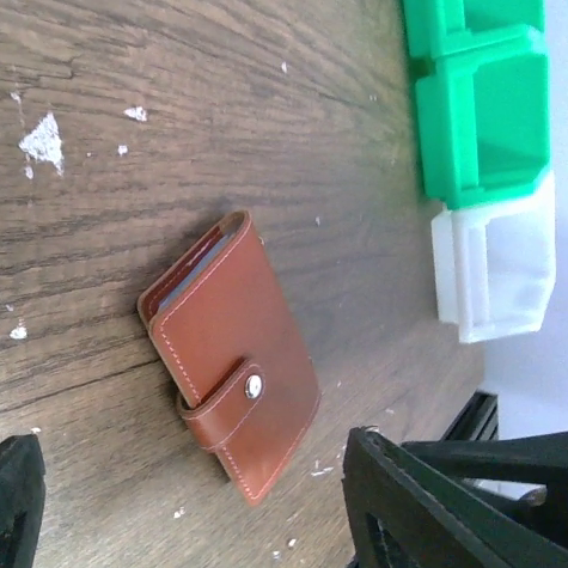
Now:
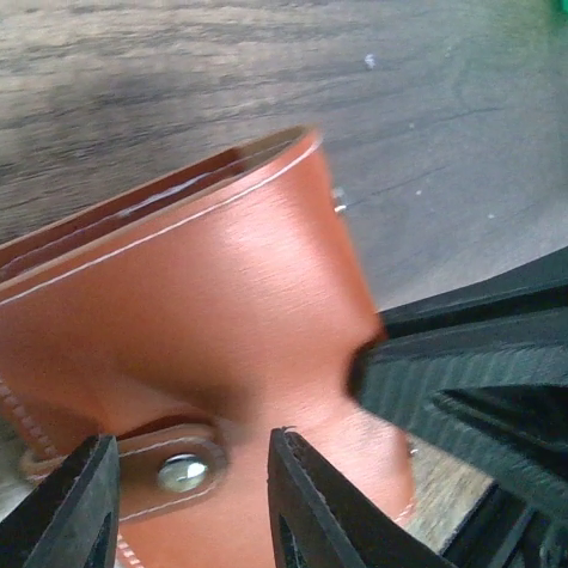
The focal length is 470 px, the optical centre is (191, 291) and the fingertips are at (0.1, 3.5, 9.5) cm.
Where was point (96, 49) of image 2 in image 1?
[187, 206]
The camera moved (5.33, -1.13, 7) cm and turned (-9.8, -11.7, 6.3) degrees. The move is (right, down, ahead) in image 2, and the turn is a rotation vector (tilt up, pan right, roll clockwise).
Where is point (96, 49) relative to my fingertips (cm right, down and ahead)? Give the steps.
In image 1: (187, 206)
Lens distortion: small
Corrected for the turn = (187, 206) rotated by (9.8, 11.7, -6.3) degrees = (272, 113)
Parallax in x = 272 − 96 = 176 px
Pixels from centre = 272 − 191 = 81 px
Depth = (focal length × move right − pixels from centre × move ahead) / parallax = (470 × 5.33 − 81 × 7) / 176 = (2505.1 − 567) / 176 = 1938.1 / 176 = 11.0 cm
Right of the camera = (x − centre x) × depth / focal length = (96 − 191) × 11.0 / 470 = -2.2 cm
Down from the camera = (y − centre y) × depth / focal length = (49 − 291) × 11.0 / 470 = -5.7 cm
From the fingertips = (right, down, depth) − fingertips = (-2.2, -5.7, 11.0) − (0.1, 3.5, 9.5) = (-2.3, -9.2, 1.5) cm
Would closing now pinch that exact spot? no
